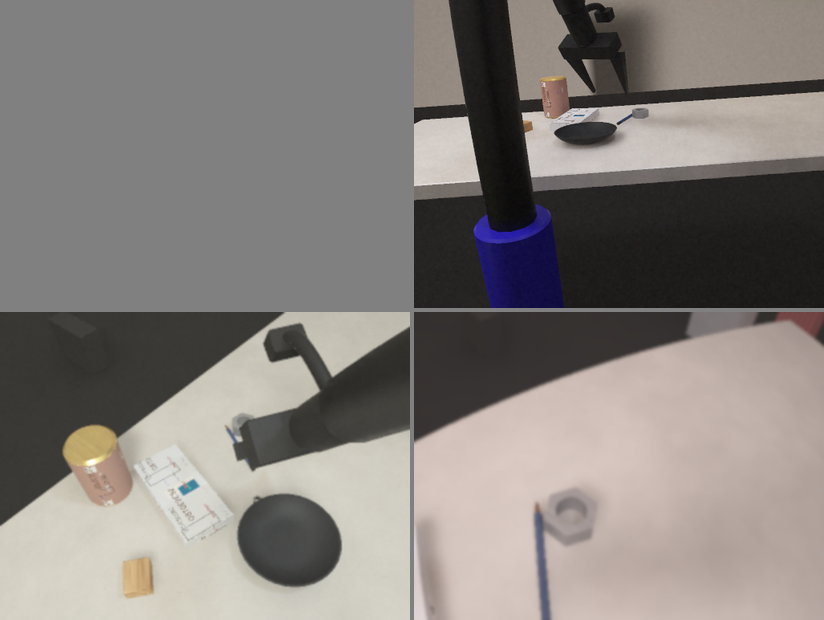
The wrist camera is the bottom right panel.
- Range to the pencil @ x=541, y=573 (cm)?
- 23.1 centimeters
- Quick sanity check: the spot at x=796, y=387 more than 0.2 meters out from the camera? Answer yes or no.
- Yes
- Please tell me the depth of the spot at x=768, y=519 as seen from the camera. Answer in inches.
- 12.0 inches
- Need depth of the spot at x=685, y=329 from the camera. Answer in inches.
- 76.1 inches
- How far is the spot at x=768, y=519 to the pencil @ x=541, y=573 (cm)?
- 21.9 centimeters
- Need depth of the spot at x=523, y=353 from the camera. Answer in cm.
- 156.2 centimeters
